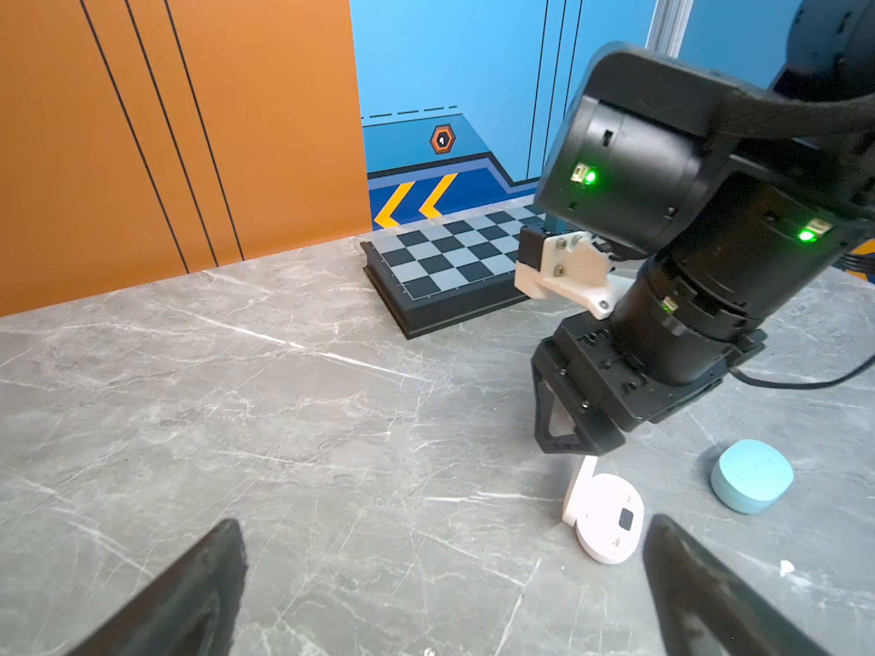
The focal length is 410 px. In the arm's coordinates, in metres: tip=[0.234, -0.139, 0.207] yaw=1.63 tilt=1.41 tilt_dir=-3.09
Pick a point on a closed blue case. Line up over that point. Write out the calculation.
Closed blue case: at (752, 474)
Spot straight below the gripper: below the picture
Error right in the picture ≈ 0.237 m
Error up in the picture ≈ 0.129 m
Picture right, in the arm's axes = (cos(yaw), sin(yaw)) = (cos(1.63), sin(1.63)) = (-0.059, 0.998)
Picture up, in the arm's axes = (-sin(yaw), cos(yaw)) = (-0.998, -0.059)
Move = error right × picture right + error up × picture up = 0.237 × (-0.059, 0.998) + 0.129 × (-0.998, -0.059) = (-0.143, 0.229) m
Target = tip + move = (0.234, -0.139) + (-0.143, 0.229) = (0.091, 0.090) m
Distance to move = √((-0.143)² + 0.229²) = 0.270 m
Lined up before the move (within 0.02 m)? 0.270 ≥ 0.02, so no
